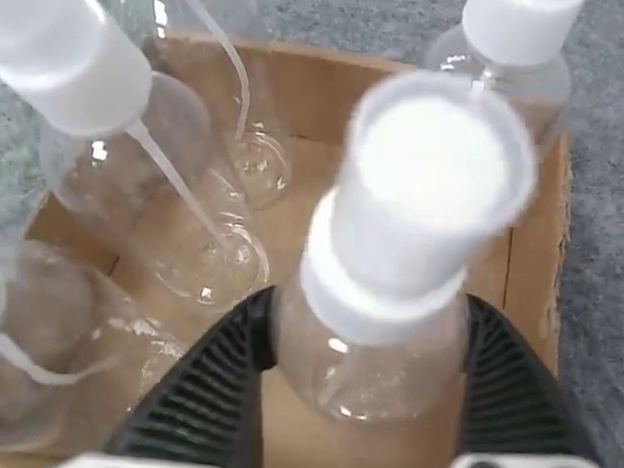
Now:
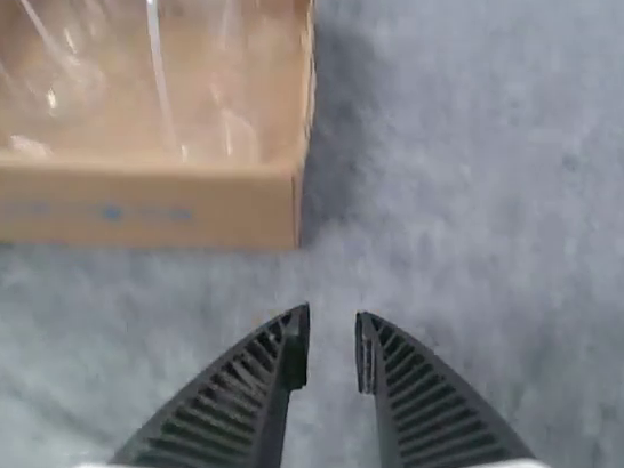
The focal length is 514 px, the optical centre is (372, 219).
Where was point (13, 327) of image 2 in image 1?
out of view
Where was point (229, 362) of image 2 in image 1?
on the gripper
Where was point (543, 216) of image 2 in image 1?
out of view
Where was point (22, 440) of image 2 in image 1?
out of view
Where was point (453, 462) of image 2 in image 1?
on the gripper
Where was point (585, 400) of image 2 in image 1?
out of view
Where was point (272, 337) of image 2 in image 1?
on the gripper
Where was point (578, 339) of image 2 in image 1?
out of view
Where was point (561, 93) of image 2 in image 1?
out of view
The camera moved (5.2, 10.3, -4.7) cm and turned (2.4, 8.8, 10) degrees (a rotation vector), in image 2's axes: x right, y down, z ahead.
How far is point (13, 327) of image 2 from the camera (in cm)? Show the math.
Match in image 1: out of view, so can't triangulate
Estimated depth ≈ 20.6 cm
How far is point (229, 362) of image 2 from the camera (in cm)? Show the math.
Match in image 1: it moves with the camera, so can't triangulate
Estimated depth ≈ 10.7 cm
